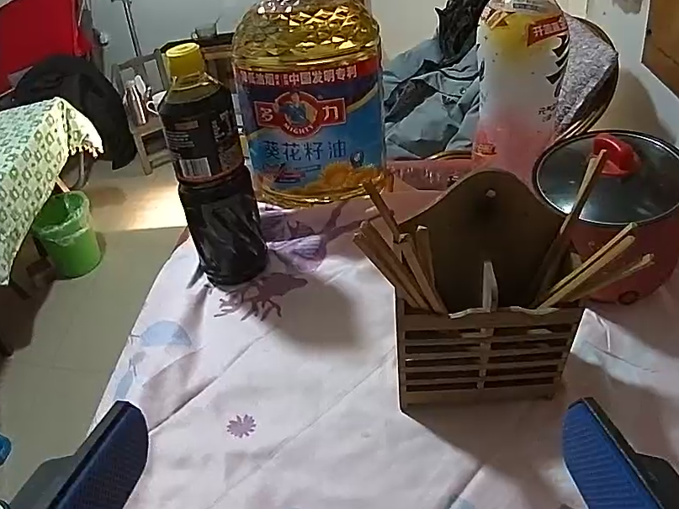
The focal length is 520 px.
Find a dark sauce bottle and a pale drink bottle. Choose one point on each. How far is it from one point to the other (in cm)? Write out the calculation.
Dark sauce bottle: at (212, 184), depth ≈ 49.9 cm
Pale drink bottle: at (523, 66), depth ≈ 50.0 cm
Gap in the image plane ≈ 34.5 cm
Depth gap = 50.0 - 49.9 = 0.1 cm
Straight-line distance = √(gap in the image plane² + depth gap²) = √(34.5² + 0.1²) = 34.5 cm
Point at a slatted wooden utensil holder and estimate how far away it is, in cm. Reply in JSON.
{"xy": [485, 341], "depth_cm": 38.9}
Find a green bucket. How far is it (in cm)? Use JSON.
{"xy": [69, 234], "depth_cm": 163.7}
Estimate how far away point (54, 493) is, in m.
0.077
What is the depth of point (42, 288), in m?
1.720
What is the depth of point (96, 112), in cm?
208.5
